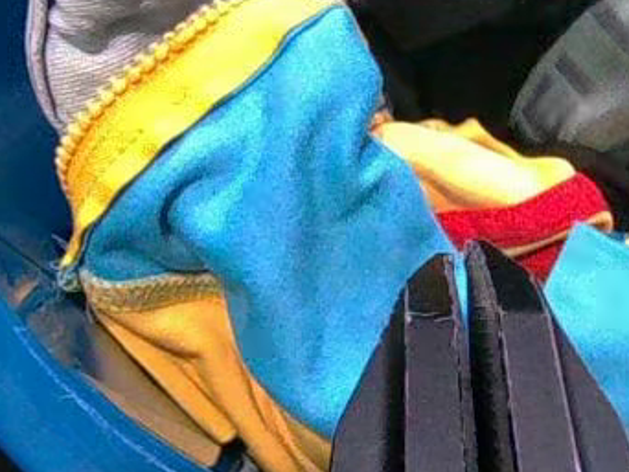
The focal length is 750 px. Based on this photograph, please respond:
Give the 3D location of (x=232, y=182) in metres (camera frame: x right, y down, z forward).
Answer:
(-0.015, -0.010, 0.142)

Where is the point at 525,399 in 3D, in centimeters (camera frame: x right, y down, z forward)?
(1.9, 1.5, 6.8)

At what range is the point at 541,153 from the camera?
190mm

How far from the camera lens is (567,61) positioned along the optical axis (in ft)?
0.65

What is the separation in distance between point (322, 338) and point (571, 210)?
0.07 metres

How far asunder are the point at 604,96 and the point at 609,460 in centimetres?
14.7

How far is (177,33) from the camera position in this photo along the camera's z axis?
146 mm

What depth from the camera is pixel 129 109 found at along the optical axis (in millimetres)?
144

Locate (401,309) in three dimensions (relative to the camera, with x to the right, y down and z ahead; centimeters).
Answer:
(1.0, 0.8, 8.2)

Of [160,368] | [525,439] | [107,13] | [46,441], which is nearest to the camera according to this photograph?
[525,439]

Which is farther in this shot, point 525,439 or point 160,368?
point 160,368

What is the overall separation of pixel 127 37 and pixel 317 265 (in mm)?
58

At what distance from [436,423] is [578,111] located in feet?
0.49

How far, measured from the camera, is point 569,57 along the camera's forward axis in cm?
19.9

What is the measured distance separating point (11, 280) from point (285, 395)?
0.06 metres

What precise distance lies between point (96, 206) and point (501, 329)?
95 mm

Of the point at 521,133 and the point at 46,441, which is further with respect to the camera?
the point at 521,133

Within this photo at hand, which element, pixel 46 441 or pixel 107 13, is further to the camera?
pixel 107 13

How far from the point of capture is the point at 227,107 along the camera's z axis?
143mm

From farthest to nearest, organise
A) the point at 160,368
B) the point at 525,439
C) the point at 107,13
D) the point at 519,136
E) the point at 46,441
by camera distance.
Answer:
the point at 519,136, the point at 160,368, the point at 107,13, the point at 46,441, the point at 525,439

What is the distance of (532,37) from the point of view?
190 mm

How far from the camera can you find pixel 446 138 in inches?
6.75

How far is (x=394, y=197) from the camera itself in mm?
151
